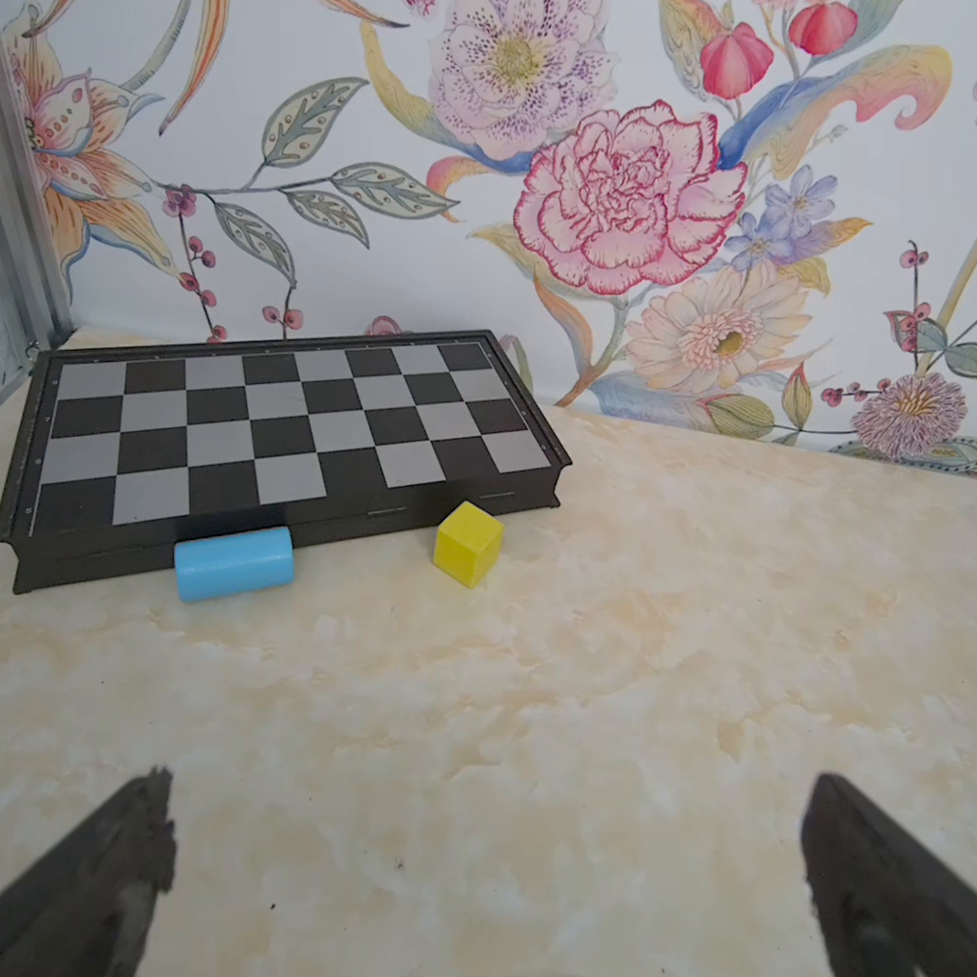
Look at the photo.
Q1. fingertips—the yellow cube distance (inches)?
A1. About 10.7in.

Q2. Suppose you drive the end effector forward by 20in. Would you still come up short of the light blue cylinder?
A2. Nope.

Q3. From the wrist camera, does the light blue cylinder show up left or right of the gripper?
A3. Left.

